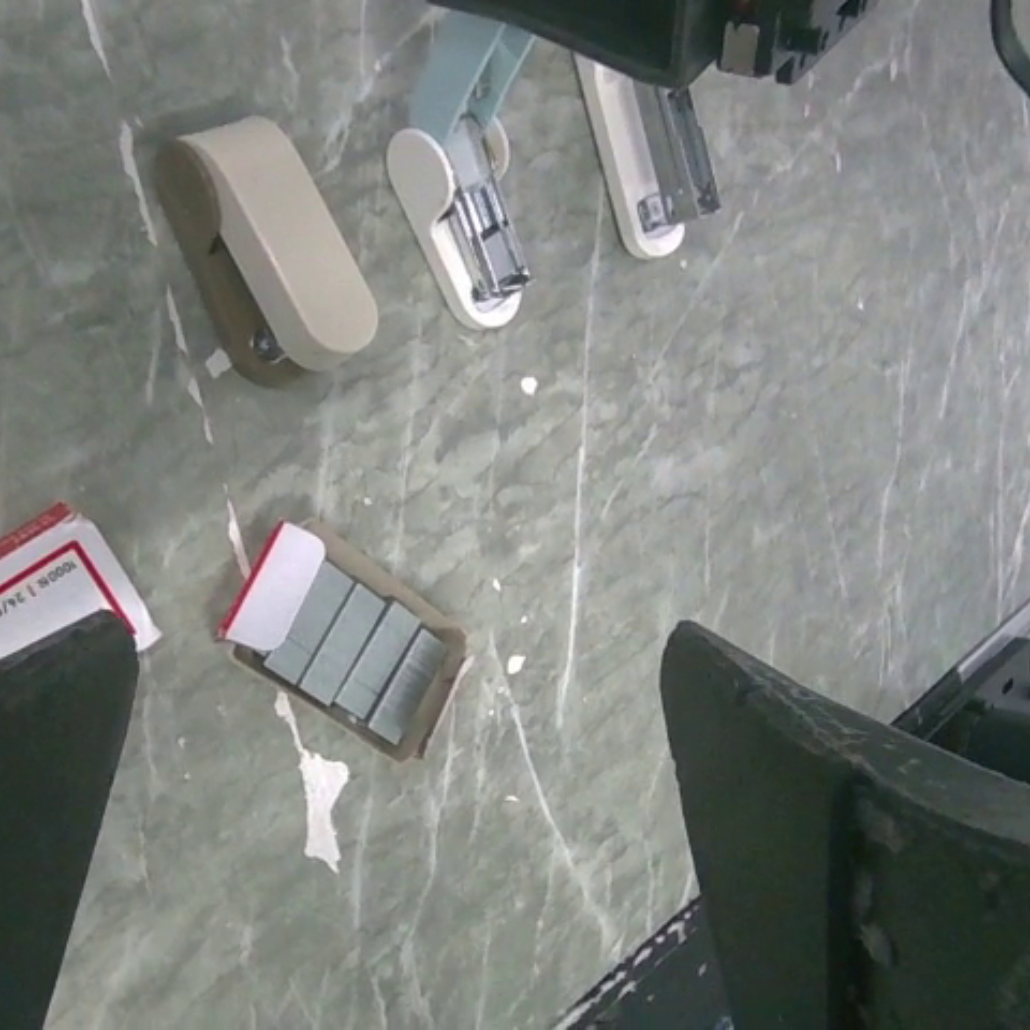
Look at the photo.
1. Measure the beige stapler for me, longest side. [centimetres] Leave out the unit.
6.1
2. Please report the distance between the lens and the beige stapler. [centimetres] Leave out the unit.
21.7
